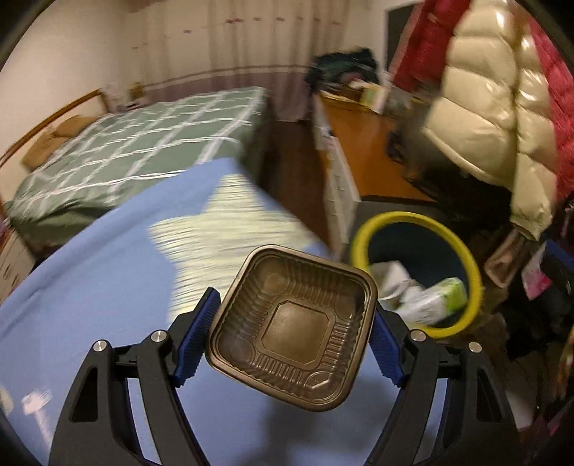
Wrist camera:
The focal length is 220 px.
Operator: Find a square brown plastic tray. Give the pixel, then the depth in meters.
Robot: (292, 339), 0.101 metres
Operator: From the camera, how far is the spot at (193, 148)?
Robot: 0.793 metres.
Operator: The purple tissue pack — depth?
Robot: I'd need a view that shows the purple tissue pack, and this one doesn't.
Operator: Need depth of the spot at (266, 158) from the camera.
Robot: I'd estimate 1.949 metres.
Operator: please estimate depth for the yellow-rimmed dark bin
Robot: Around 0.302 metres.
